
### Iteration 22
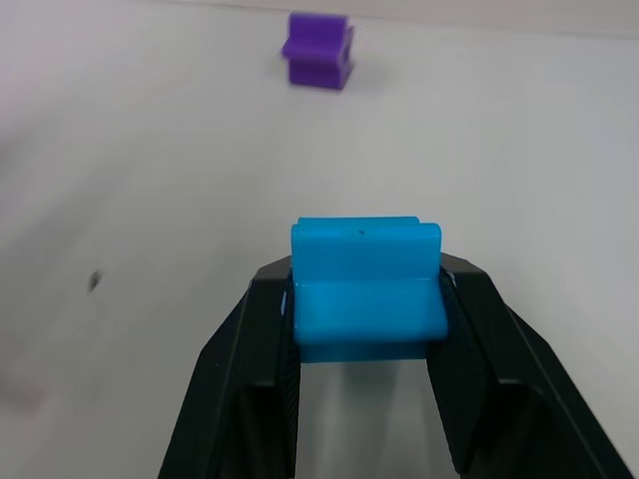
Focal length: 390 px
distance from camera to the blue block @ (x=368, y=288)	7.7 cm

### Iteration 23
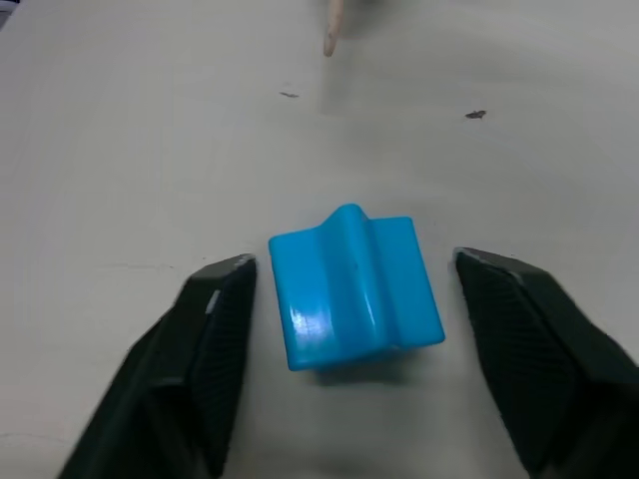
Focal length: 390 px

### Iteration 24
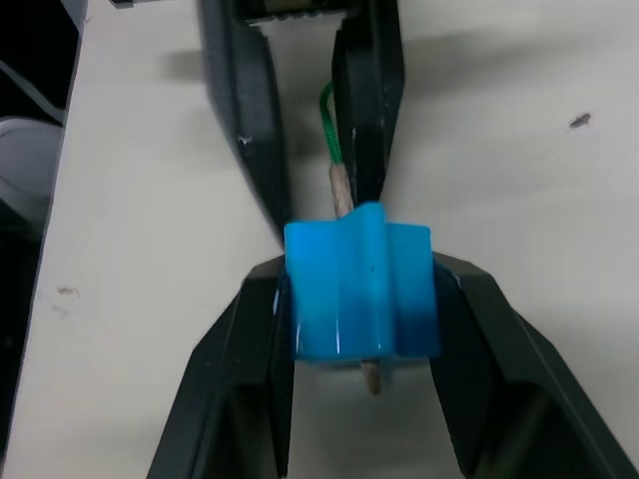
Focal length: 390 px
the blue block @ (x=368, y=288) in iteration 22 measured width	2.9 cm
